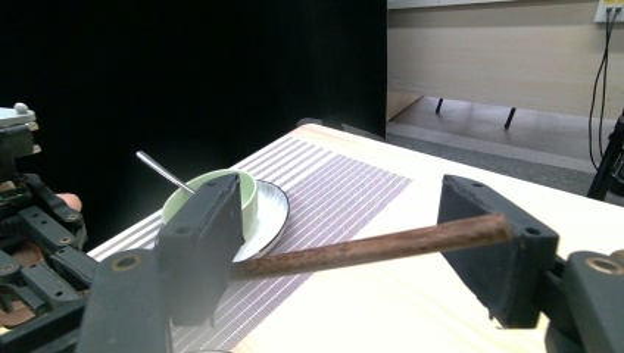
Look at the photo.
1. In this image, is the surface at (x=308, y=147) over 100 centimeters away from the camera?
no
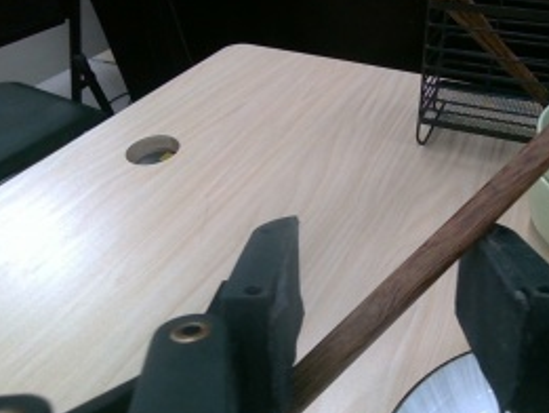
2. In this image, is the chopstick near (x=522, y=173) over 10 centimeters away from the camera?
no
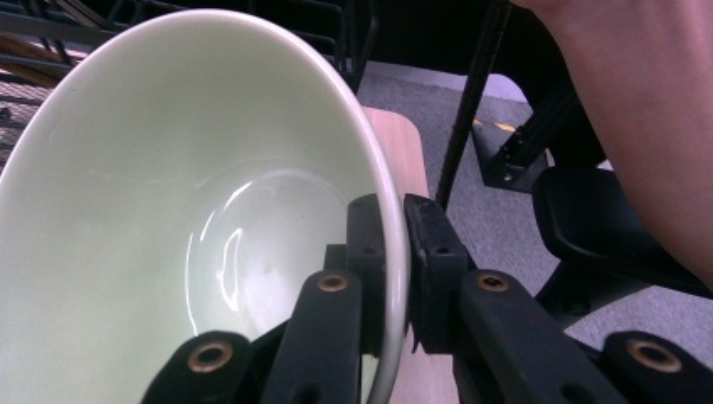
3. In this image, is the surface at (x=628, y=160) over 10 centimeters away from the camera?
yes
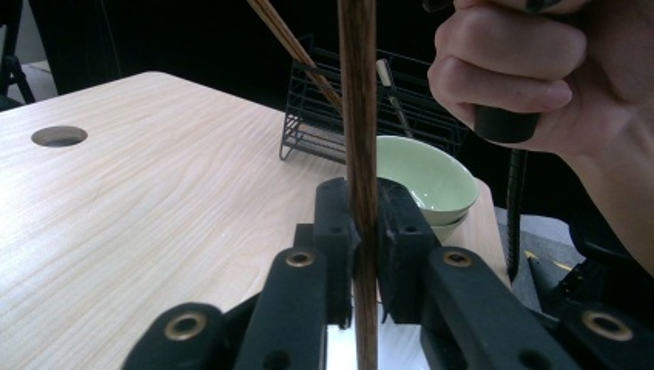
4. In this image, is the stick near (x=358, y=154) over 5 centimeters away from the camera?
yes
